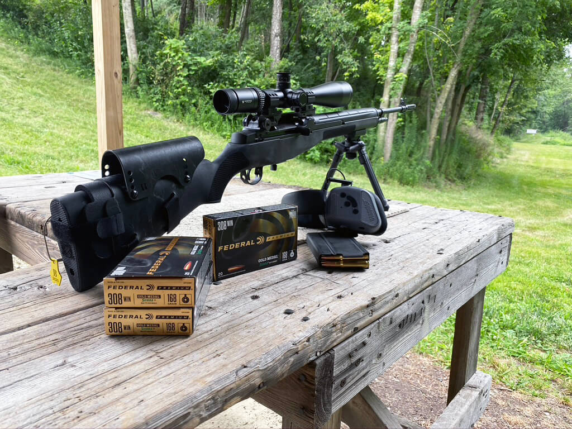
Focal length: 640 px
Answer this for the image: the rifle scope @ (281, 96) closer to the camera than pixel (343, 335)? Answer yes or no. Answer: No.
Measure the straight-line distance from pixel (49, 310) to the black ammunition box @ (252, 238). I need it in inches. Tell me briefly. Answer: Straight-line distance, pixel (49, 310) to the black ammunition box @ (252, 238): 12.7 inches.
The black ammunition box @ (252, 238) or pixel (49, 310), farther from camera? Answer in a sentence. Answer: As for the black ammunition box @ (252, 238) and pixel (49, 310), the farther away is the black ammunition box @ (252, 238).
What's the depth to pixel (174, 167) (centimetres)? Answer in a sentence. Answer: From where the picture was taken, pixel (174, 167) is about 104.4 centimetres away.
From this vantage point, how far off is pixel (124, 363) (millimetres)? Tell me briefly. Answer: Measured from the camera, pixel (124, 363) is 776 millimetres away.
